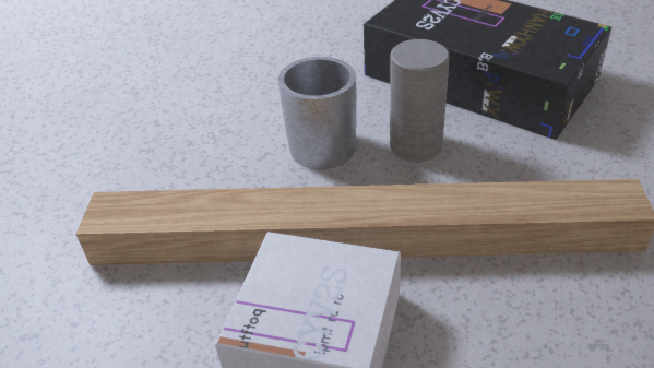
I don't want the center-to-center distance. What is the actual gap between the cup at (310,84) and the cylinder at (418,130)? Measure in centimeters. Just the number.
2.0
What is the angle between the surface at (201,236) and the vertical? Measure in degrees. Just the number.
2
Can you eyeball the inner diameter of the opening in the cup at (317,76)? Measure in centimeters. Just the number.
3.9
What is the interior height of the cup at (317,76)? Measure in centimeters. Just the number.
4.6
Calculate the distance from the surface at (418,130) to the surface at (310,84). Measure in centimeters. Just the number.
7.5
